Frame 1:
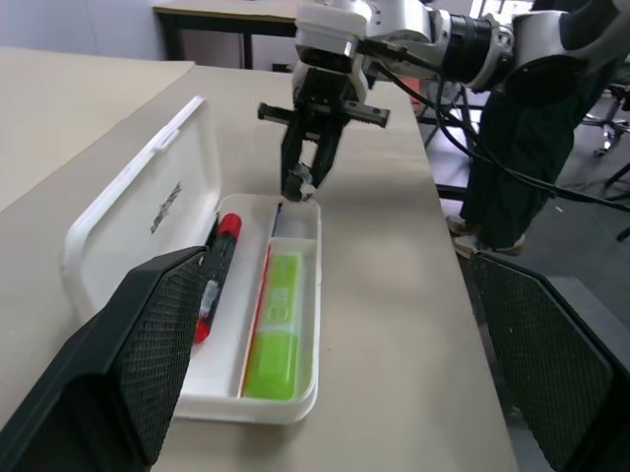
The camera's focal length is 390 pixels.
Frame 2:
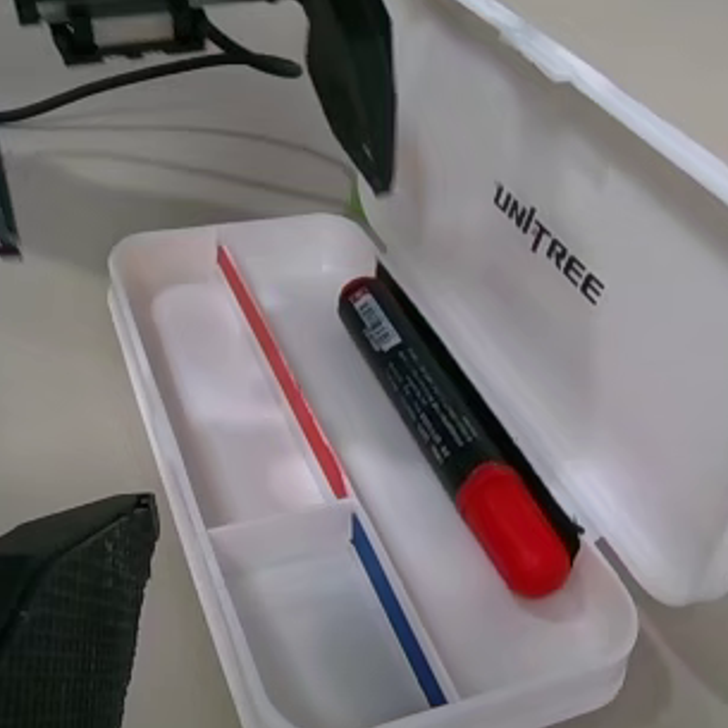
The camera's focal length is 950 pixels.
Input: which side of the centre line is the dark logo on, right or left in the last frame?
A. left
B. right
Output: B
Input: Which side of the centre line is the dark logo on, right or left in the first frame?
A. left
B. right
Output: A
